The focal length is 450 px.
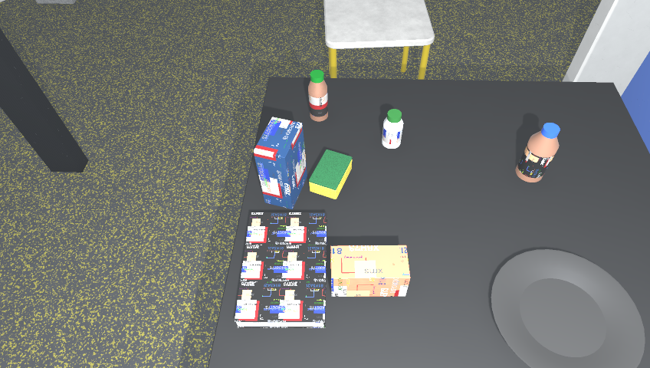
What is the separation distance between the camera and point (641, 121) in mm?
1087

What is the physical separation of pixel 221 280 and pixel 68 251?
0.636 metres

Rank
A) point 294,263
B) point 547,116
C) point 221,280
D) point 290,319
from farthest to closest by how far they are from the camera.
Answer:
point 221,280 > point 547,116 > point 294,263 > point 290,319

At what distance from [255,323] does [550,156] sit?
63.7 cm

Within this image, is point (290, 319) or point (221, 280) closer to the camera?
point (290, 319)

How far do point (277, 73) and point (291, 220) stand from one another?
5.540 feet

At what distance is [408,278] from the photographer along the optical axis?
741 mm

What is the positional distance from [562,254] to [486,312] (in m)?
0.184

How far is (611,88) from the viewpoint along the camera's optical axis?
111.4 cm

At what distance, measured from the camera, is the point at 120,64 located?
2.501 meters

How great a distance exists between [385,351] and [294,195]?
342 millimetres

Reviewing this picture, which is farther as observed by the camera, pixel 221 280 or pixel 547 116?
pixel 221 280

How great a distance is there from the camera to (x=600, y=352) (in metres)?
0.722

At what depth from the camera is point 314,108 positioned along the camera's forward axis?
1.041 metres

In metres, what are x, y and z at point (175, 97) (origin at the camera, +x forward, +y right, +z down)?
(2.318, -0.764, -0.442)

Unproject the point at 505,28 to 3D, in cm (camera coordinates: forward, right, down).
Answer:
(260.9, 104.1, -89.5)

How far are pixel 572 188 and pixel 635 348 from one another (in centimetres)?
33.0

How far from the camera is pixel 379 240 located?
34.13 inches

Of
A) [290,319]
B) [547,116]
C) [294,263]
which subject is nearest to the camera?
[290,319]

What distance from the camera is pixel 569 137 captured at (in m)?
1.017

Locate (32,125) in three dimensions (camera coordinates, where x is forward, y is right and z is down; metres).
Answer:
(1.794, -1.160, -0.233)

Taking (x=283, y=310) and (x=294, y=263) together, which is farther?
(x=294, y=263)

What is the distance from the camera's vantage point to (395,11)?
1.923 metres
